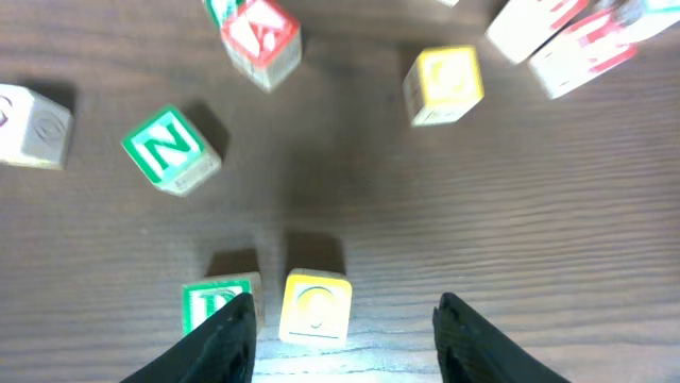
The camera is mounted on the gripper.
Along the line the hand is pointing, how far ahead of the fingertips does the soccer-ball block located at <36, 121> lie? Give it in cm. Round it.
9 cm.
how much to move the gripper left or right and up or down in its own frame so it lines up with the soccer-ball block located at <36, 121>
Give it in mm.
146 mm to the left, then 30 mm up.
